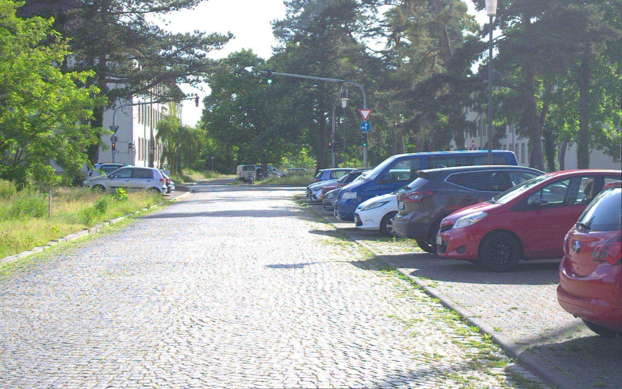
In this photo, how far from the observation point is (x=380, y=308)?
11.9 m

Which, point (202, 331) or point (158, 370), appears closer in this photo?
point (158, 370)

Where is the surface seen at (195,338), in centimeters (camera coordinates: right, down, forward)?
(-97, 126, 947)

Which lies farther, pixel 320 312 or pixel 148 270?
pixel 148 270

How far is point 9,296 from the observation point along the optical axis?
42.2 feet

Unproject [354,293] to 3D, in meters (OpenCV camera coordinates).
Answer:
(0.55, 1.23, 13.31)

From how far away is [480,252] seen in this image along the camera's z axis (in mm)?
16246

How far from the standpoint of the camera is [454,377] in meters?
8.10

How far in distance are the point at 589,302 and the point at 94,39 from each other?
200 feet

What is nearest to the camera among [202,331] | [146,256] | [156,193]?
[202,331]

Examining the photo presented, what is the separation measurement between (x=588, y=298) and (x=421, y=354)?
58.0 inches

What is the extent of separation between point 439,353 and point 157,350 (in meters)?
2.37

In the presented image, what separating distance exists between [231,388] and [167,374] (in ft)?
2.27

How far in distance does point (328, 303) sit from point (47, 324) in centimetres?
321

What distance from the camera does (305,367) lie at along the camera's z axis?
8136mm

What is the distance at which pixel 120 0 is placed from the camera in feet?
214

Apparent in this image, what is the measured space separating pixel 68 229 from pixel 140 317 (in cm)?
1254

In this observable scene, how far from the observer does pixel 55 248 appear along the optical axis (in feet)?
68.1

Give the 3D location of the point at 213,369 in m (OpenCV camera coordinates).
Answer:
(-0.70, 1.29, 8.06)

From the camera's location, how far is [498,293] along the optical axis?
13.8m

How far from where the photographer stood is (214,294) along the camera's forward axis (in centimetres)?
1287

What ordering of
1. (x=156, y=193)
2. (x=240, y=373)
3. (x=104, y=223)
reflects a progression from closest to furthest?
(x=240, y=373), (x=104, y=223), (x=156, y=193)

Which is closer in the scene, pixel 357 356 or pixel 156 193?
pixel 357 356
